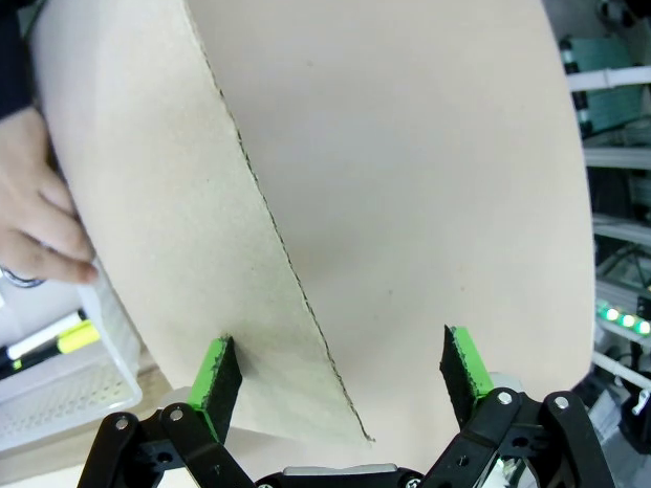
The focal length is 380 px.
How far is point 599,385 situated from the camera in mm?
1559

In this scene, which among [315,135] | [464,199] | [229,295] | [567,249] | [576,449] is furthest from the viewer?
[567,249]

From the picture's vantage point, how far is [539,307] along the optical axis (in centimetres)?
39.7

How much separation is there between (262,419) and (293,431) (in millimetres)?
17

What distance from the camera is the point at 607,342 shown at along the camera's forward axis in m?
1.63

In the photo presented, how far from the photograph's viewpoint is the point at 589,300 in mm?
427

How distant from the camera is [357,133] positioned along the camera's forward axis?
30.2 cm

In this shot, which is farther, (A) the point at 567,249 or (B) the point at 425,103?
(A) the point at 567,249

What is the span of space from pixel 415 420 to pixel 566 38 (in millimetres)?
1472

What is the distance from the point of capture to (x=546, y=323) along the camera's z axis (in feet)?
1.33

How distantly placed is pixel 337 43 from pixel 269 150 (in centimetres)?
10.5

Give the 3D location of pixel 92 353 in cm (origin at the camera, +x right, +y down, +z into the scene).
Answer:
(-19.4, 9.0, 26.9)

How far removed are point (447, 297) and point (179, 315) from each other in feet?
0.88

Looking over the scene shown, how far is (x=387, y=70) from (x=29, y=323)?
371 mm

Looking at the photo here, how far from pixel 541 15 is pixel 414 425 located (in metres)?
0.48

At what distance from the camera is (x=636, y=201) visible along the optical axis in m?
1.27

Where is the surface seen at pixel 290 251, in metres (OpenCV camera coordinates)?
(-0.028, 0.006, 0.306)

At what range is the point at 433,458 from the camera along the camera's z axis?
15.71 inches

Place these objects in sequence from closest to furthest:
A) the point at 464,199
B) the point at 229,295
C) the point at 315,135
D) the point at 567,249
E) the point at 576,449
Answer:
the point at 576,449, the point at 229,295, the point at 315,135, the point at 464,199, the point at 567,249

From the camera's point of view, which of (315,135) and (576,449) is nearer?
(576,449)

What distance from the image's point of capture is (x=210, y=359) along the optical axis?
0.13m

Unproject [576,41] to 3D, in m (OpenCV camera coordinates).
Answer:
(0.954, -0.783, 1.093)
